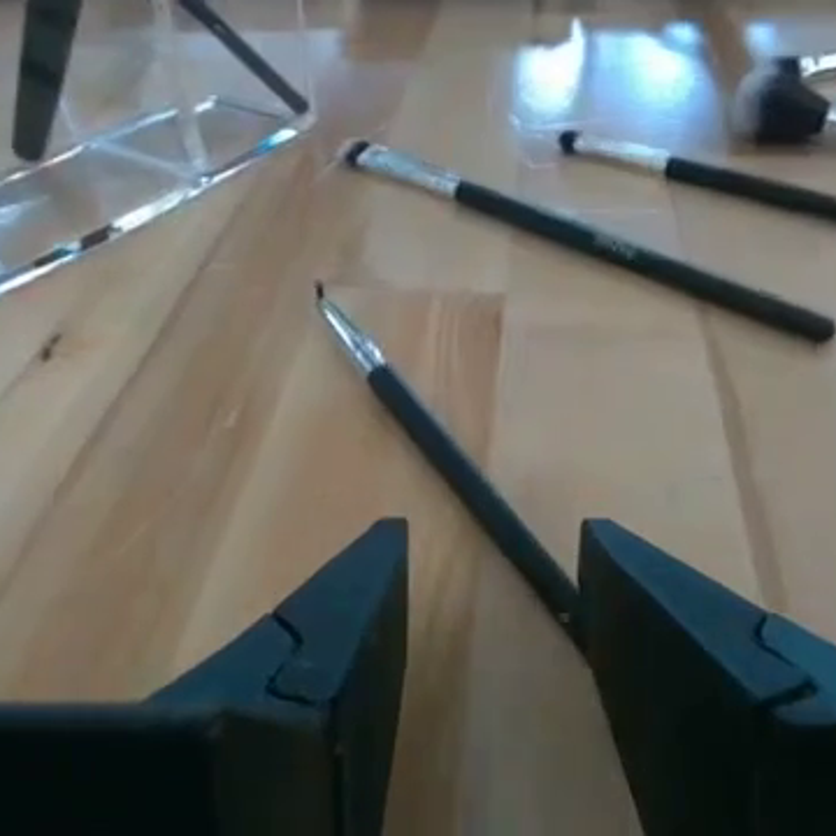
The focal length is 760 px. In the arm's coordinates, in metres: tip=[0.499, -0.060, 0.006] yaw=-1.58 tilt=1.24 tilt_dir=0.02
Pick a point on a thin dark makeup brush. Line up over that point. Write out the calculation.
Thin dark makeup brush: at (449, 465)
Going straight down, the gripper lands at: (501, 603)
Gap right in the image ≈ -0.007 m
Gap up in the image ≈ 0.028 m
Image right, in the arm's axes = (cos(yaw), sin(yaw)) = (cos(-1.58), sin(-1.58)) = (-0.009, -1.000)
Image up, in the arm's axes = (-sin(yaw), cos(yaw)) = (1.000, -0.009)
Move = gap right × image right + gap up × image up = -0.007 × (-0.009, -1.000) + 0.028 × (1.000, -0.009) = (0.028, 0.007) m
Target = tip + move = (0.499, -0.060) + (0.028, 0.007) = (0.527, -0.053) m
Distance to move = √(0.028² + 0.007²) = 0.029 m
Lined up already (within 0.02 m)? 0.029 ≥ 0.02, so no
